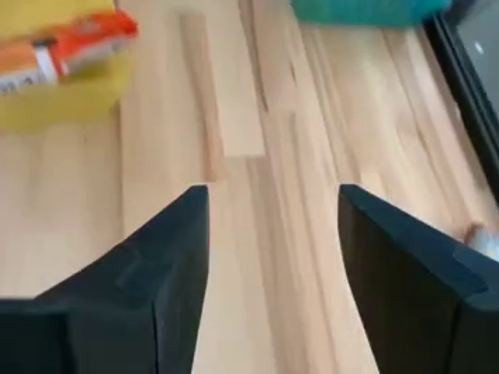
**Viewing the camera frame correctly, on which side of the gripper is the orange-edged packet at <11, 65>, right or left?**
left

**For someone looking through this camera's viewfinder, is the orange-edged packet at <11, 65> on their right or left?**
left

